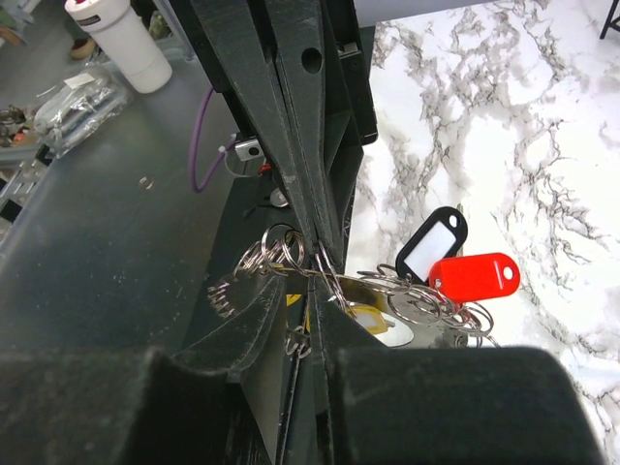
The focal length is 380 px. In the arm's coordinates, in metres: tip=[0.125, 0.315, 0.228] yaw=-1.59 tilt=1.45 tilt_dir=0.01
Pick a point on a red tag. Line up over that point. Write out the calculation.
Red tag: pixel (472, 278)
Where the gripper would land: (371, 390)
Offset right in the picture ~ 0.072 m
Offset up in the picture ~ 0.013 m
Picture right, in the arm's axes = (cos(yaw), sin(yaw)) = (cos(-1.59), sin(-1.59)) = (-0.019, -1.000)
Picture up, in the arm's axes = (-sin(yaw), cos(yaw)) = (1.000, -0.019)
Move = offset right * picture right + offset up * picture up = 0.072 * (-0.019, -1.000) + 0.013 * (1.000, -0.019) = (0.012, -0.072) m
New position = tip + move = (0.125, 0.315) + (0.012, -0.072) = (0.137, 0.243) m
Distance to move = sqrt(0.012**2 + (-0.072)**2) = 0.073 m
Lined up already (within 0.02 m)? 0.073 >= 0.02, so no
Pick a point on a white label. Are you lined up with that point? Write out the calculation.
White label: pixel (431, 249)
Where the gripper would land: (371, 390)
Offset right in the picture ~ 0.056 m
Offset up in the picture ~ 0.031 m
Picture right, in the arm's axes = (cos(yaw), sin(yaw)) = (cos(-1.59), sin(-1.59)) = (-0.019, -1.000)
Picture up, in the arm's axes = (-sin(yaw), cos(yaw)) = (1.000, -0.019)
Move = offset right * picture right + offset up * picture up = 0.056 * (-0.019, -1.000) + 0.031 * (1.000, -0.019) = (0.030, -0.057) m
New position = tip + move = (0.125, 0.315) + (0.030, -0.057) = (0.155, 0.258) m
Distance to move = sqrt(0.030**2 + (-0.057)**2) = 0.064 m
Lined up (within 0.02 m)? 0.064 >= 0.02, so no
